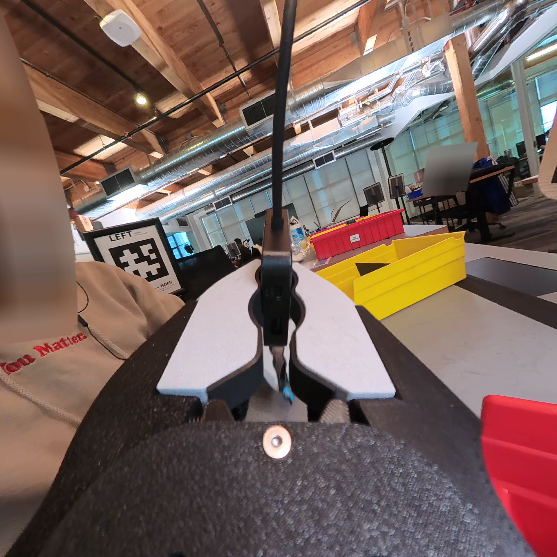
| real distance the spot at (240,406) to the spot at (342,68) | 4.3 meters. |
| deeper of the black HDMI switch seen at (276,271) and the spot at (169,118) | The spot at (169,118). |
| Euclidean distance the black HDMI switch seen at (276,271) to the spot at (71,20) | 3.6 meters. |
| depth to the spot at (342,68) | 3.2 meters. |
